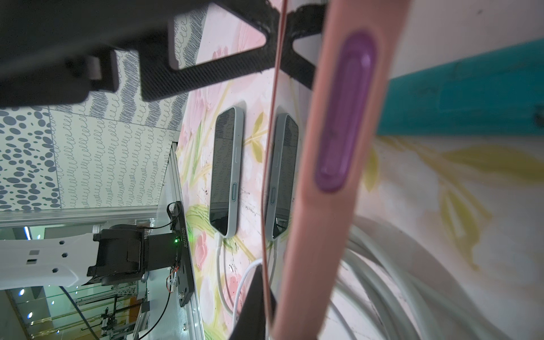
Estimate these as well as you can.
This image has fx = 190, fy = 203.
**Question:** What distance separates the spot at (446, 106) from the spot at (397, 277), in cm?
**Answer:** 6.9 cm

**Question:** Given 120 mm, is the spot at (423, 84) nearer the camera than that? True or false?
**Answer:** True

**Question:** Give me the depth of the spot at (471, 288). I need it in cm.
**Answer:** 7.6 cm

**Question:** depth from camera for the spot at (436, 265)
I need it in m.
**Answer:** 0.084 m

